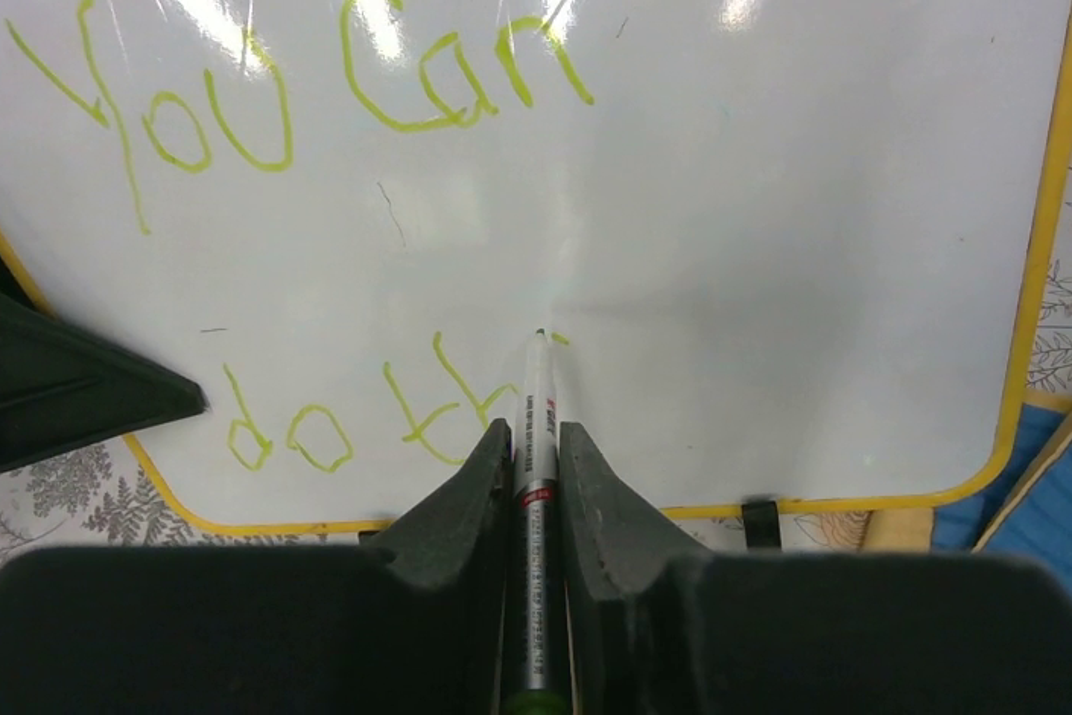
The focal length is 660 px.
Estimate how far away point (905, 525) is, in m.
0.250
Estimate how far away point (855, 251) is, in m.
0.196
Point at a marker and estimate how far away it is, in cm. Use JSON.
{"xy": [534, 630], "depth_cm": 9.0}
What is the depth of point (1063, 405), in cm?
26.2
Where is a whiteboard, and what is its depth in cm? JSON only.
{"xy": [320, 183], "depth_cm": 20.7}
